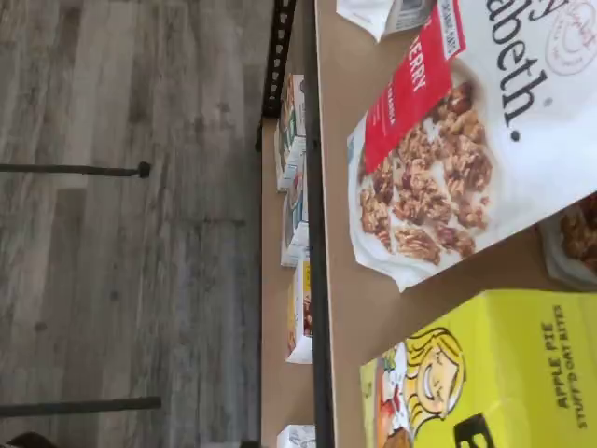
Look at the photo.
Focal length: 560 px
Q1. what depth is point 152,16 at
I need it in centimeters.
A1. 134.2 centimeters or so.

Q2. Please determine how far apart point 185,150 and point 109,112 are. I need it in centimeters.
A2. ~18.5 centimeters

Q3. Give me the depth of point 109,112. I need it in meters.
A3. About 1.217 meters.

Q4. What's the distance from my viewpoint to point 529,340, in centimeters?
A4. The camera is 19.1 centimeters from point 529,340.

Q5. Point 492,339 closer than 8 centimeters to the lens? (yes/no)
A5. no

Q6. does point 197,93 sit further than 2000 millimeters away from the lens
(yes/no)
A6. no

